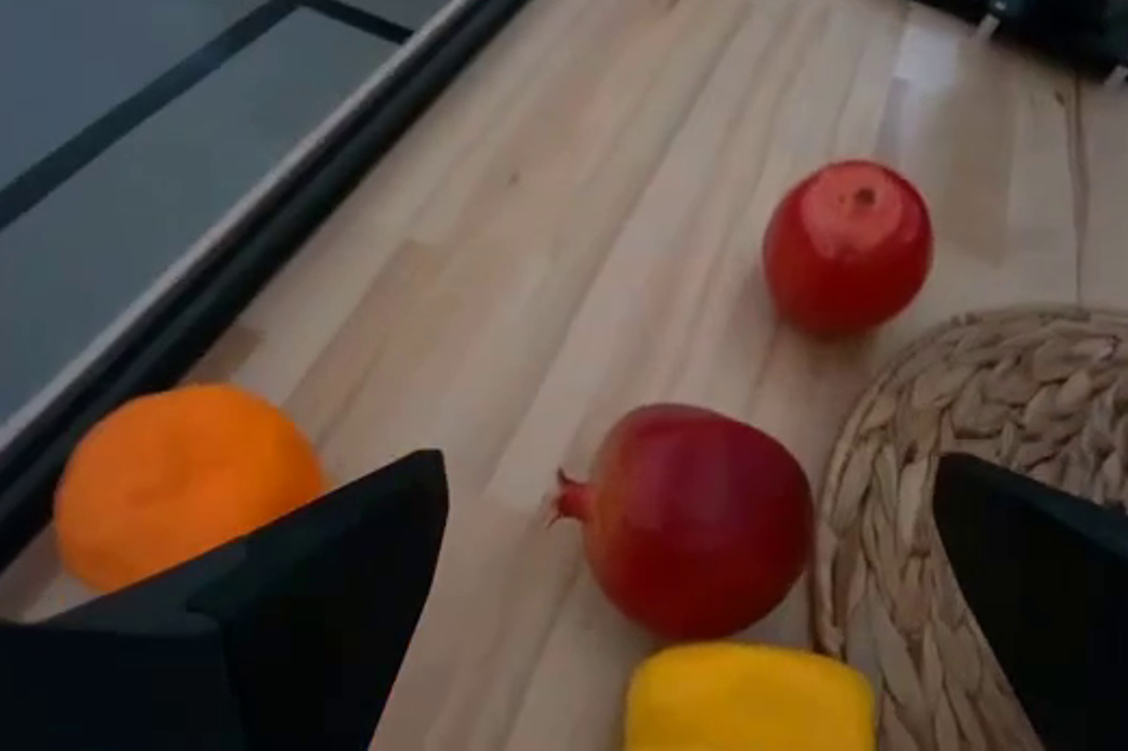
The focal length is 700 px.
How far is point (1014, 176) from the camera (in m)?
0.464
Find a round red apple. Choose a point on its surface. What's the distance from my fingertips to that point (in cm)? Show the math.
Where the fingertips would meet: pixel (706, 491), depth ≈ 11.0 cm
Round red apple: pixel (847, 245), depth ≈ 30.7 cm
Forward = object depth - fingertip depth = 30.7 - 11.0 = 19.7 cm
Right of the fingertips ≈ 8.0 cm
Down from the fingertips ≈ -7.3 cm
Straight-line distance = √(forward² + right² + down²) = √(19.7² + 8.0² + (-7.3)²) = 22.5 cm
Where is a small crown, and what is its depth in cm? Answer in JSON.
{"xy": [574, 498], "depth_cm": 23.5}
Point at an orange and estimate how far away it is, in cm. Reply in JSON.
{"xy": [182, 481], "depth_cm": 20.8}
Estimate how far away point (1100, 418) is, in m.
0.280
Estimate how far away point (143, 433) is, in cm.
21.2
